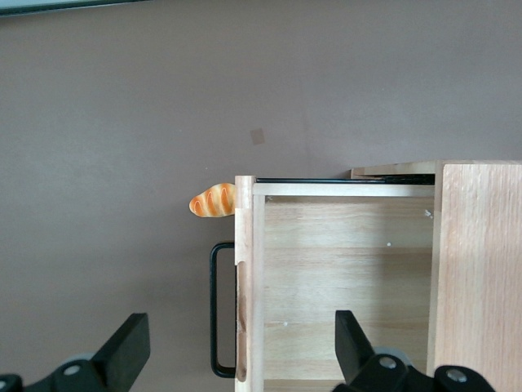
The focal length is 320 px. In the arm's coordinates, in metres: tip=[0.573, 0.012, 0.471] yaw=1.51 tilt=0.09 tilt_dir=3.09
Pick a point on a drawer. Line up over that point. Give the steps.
Drawer: pixel (342, 278)
Where the gripper would land: (250, 240)
Offset right in the image ≈ 0.113 m
Offset up in the image ≈ -0.067 m
Image right, in the arm's axes = (cos(yaw), sin(yaw)) = (cos(1.51), sin(1.51)) = (0.061, 0.998)
Image up, in the arm's axes = (-sin(yaw), cos(yaw)) = (-0.998, 0.061)
Move = offset right × image right + offset up × image up = 0.113 × (0.061, 0.998) + (-0.067) × (-0.998, 0.061) = (0.074, 0.109) m
Goal = tip + move = (0.573, 0.012) + (0.074, 0.109) = (0.647, 0.121) m
Length of the move = √(0.074² + 0.109²) = 0.132 m
Lined up already (within 0.02 m)? 0.132 ≥ 0.02, so no
